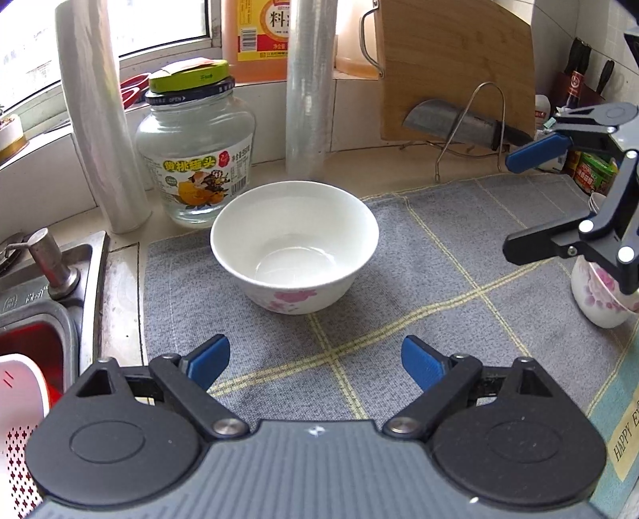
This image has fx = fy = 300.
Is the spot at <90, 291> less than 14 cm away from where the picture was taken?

No

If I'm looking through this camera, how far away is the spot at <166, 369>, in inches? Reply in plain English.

The camera sees the spot at <166, 369> at a depth of 3.4 in.

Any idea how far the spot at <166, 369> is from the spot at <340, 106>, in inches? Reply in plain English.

The distance from the spot at <166, 369> to the spot at <340, 106> is 14.7 in.

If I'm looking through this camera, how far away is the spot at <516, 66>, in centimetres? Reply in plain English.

The depth of the spot at <516, 66> is 32.4 cm.

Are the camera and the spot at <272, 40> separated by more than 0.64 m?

No

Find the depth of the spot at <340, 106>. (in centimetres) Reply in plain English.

The depth of the spot at <340, 106> is 35.4 cm.

